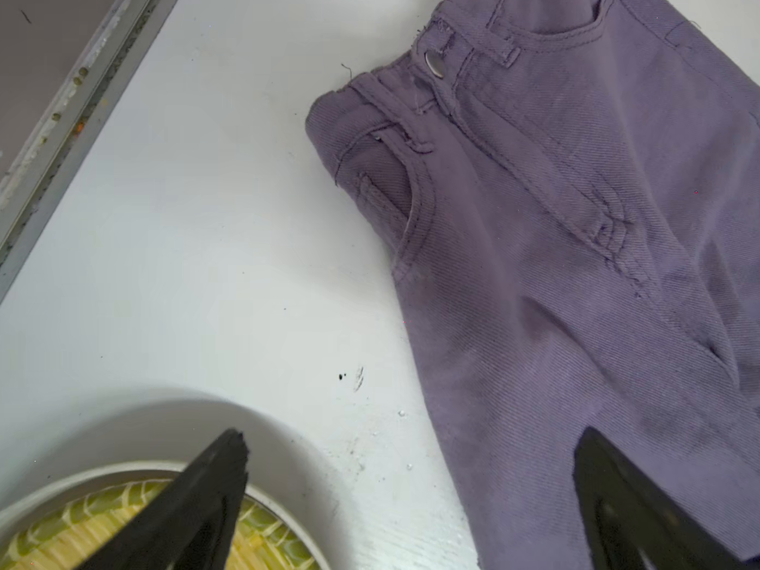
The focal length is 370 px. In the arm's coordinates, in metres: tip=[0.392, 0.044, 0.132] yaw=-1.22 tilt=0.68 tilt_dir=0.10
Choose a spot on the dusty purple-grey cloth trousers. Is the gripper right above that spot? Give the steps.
Dusty purple-grey cloth trousers: pixel (651, 280)
Going straight down, the gripper lands at: (368, 370)
Error right in the picture ≈ 0.151 m
Error up in the picture ≈ 0.046 m
Picture right, in the arm's axes = (cos(yaw), sin(yaw)) = (cos(-1.22), sin(-1.22)) = (0.344, -0.939)
Picture up, in the arm's axes = (-sin(yaw), cos(yaw)) = (0.939, 0.344)
Move = error right × picture right + error up × picture up = 0.151 × (0.344, -0.939) + 0.046 × (0.939, 0.344) = (0.095, -0.126) m
Target = tip + move = (0.392, 0.044) + (0.095, -0.126) = (0.487, -0.082) m
Distance to move = √(0.095² + (-0.126)²) = 0.158 m
Lined up (within 0.02 m)? 0.158 ≥ 0.02, so no
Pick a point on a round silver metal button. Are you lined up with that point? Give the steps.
Round silver metal button: pixel (433, 58)
Going straight down, the gripper lands at: (368, 370)
Error right in the picture ≈ 0.034 m
Error up in the picture ≈ 0.169 m
Picture right, in the arm's axes = (cos(yaw), sin(yaw)) = (cos(-1.22), sin(-1.22)) = (0.344, -0.939)
Picture up, in the arm's axes = (-sin(yaw), cos(yaw)) = (0.939, 0.344)
Move = error right × picture right + error up × picture up = 0.034 × (0.344, -0.939) + 0.169 × (0.939, 0.344) = (0.170, 0.026) m
Target = tip + move = (0.392, 0.044) + (0.170, 0.026) = (0.562, 0.070) m
Distance to move = √(0.170² + 0.026²) = 0.172 m
Lined up (within 0.02 m)? 0.172 ≥ 0.02, so no
